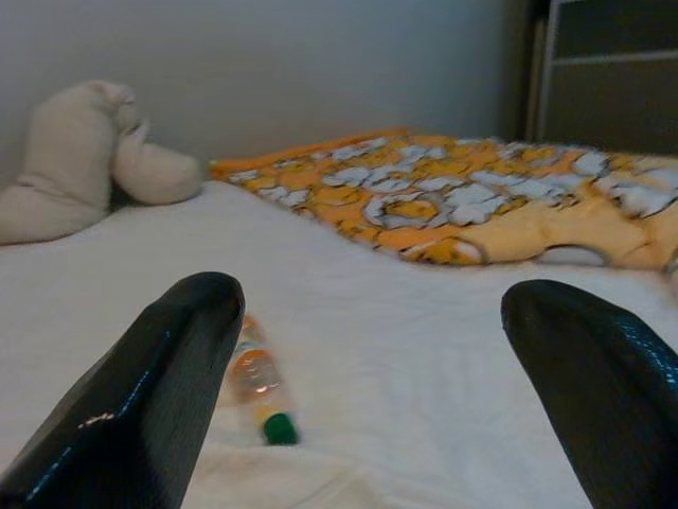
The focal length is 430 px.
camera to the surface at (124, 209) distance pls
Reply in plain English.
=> Measured from the camera, the surface at (124, 209) is 42.3 inches away.
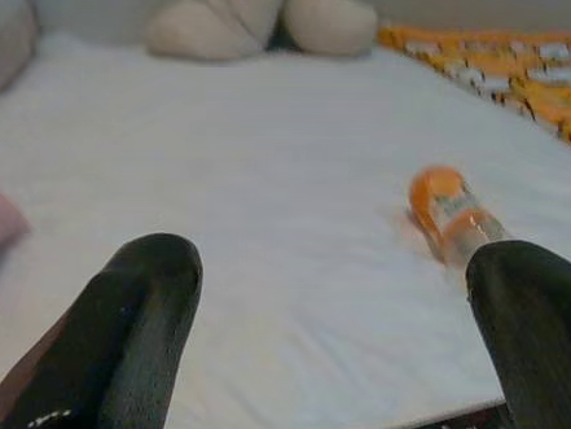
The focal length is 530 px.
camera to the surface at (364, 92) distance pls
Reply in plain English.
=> Measured from the camera, the surface at (364, 92) is 35.6 inches away.
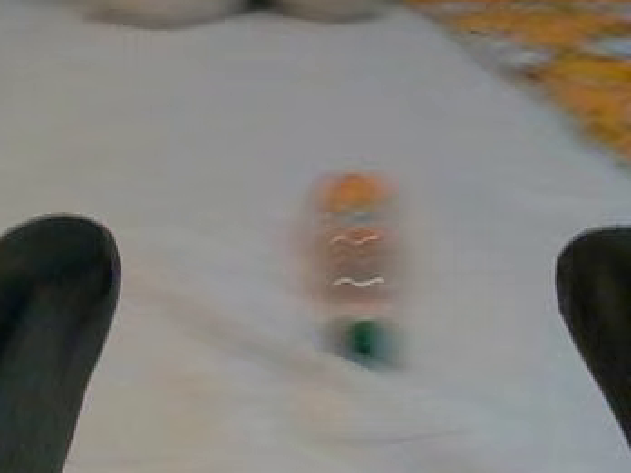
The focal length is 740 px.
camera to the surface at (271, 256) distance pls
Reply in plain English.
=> Measured from the camera, the surface at (271, 256) is 21.0 inches away.
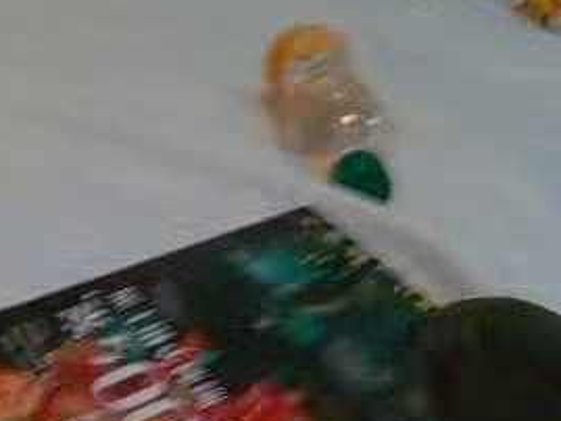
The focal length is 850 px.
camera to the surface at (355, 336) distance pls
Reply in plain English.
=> Measured from the camera, the surface at (355, 336) is 13.9 inches away.
